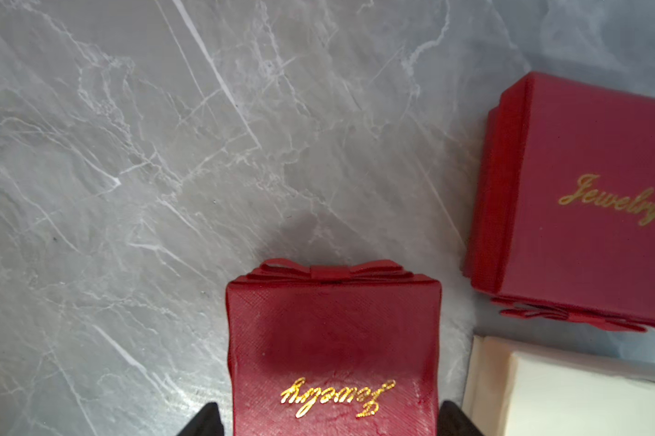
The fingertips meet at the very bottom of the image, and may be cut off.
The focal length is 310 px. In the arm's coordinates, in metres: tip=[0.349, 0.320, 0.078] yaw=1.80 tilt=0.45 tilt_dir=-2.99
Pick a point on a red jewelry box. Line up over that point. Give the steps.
Red jewelry box: at (335, 403)
Spot straight below the gripper: (328, 378)
Gap right in the picture ≈ 0.002 m
Gap up in the picture ≈ -0.009 m
Picture right, in the arm's axes = (cos(yaw), sin(yaw)) = (cos(1.80), sin(1.80)) = (-0.227, 0.974)
Picture up, in the arm's axes = (-sin(yaw), cos(yaw)) = (-0.974, -0.227)
Move = gap right × picture right + gap up × picture up = 0.002 × (-0.227, 0.974) + (-0.009) × (-0.974, -0.227) = (0.008, 0.004) m
Target = tip + move = (0.349, 0.320) + (0.008, 0.004) = (0.357, 0.324) m
Distance to move = √(0.008² + 0.004²) = 0.009 m
Lined up already (within 0.02 m)? 0.009 < 0.02, so yes
